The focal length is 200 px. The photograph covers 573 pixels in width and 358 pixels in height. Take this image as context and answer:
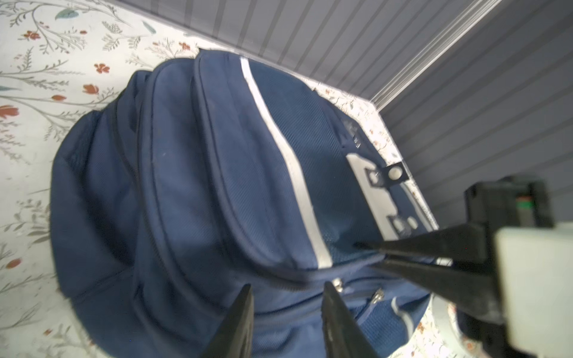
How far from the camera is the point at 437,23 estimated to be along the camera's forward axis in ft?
1.818

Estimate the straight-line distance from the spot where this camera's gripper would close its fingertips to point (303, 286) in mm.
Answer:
12

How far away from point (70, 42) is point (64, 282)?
294 millimetres

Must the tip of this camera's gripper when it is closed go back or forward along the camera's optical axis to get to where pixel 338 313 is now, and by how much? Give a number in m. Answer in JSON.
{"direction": "back", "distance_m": 0.022}

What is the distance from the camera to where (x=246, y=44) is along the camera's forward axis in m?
0.484

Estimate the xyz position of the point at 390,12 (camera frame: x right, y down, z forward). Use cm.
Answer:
(25.8, -38.7, 50.0)

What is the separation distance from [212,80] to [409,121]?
2.322 feet

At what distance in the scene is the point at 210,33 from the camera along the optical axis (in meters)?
0.445

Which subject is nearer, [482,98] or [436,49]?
[482,98]

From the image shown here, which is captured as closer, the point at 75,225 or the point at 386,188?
the point at 75,225

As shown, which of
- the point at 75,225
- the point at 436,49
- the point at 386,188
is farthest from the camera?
the point at 436,49

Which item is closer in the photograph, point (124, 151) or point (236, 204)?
point (236, 204)

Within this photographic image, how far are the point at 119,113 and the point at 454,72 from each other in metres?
0.783

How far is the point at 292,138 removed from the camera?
0.620 feet

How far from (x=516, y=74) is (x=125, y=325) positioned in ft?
2.656

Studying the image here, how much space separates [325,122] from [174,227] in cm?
19.3

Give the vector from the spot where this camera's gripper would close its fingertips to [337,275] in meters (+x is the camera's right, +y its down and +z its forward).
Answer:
(0.029, -0.001, 0.017)

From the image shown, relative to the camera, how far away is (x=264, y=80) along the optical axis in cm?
21.9

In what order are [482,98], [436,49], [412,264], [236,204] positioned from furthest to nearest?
1. [436,49]
2. [482,98]
3. [412,264]
4. [236,204]

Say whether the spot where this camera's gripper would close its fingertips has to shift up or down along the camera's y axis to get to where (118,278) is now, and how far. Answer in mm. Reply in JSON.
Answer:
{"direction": "down", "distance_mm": 20}

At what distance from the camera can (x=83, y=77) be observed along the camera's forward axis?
9.97 inches

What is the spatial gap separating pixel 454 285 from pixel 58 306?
0.945 ft

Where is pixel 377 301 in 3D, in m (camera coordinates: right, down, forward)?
(0.074, 0.093, 0.162)

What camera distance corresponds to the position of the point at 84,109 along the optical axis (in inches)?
9.35

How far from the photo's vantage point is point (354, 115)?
0.594 meters

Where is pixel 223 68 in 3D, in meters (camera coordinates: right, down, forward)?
(-0.060, -0.098, 0.191)

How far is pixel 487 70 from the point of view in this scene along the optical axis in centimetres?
51.8
